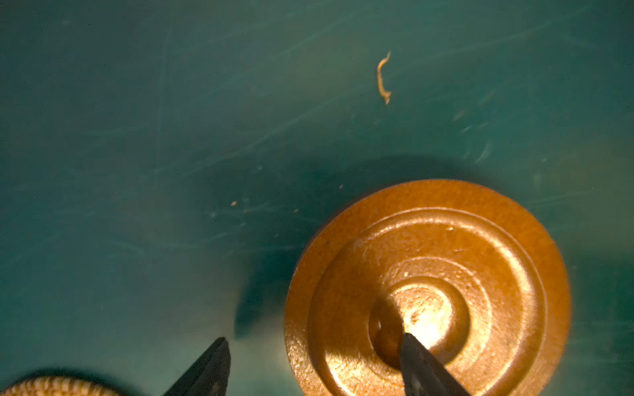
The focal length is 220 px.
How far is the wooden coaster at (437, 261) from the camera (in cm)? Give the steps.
Physical span ≈ 11.0 cm
Edges: (289, 287), (569, 287)
Span in the image = 569 − 289 = 280 px
Distance from the camera = focal length × physical span / span in the image = 220 × 11.0 / 280 = 8.6 cm
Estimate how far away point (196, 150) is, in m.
0.088
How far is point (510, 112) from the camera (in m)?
0.081
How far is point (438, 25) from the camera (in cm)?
7.7
